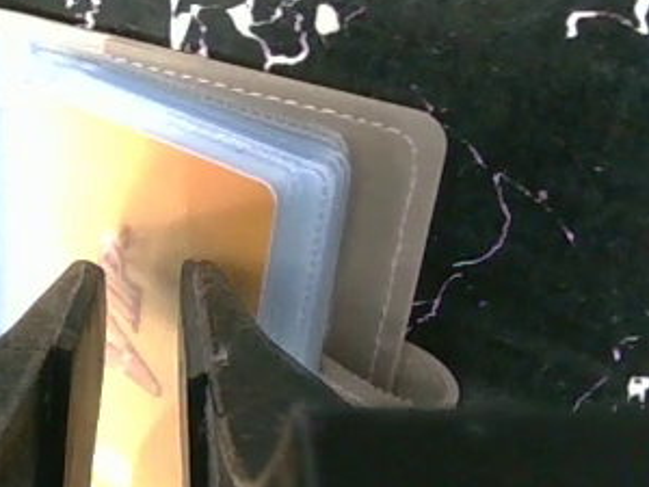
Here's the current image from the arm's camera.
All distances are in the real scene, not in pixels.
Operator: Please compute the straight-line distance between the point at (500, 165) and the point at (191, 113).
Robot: About 1.9 inches apart.
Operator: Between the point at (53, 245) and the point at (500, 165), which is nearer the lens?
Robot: The point at (500, 165) is closer.
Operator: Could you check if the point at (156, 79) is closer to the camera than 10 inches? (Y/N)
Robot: Y
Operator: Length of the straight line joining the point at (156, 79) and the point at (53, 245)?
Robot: Roughly 1.5 inches.
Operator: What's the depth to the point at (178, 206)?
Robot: I'd estimate 6.0 inches.
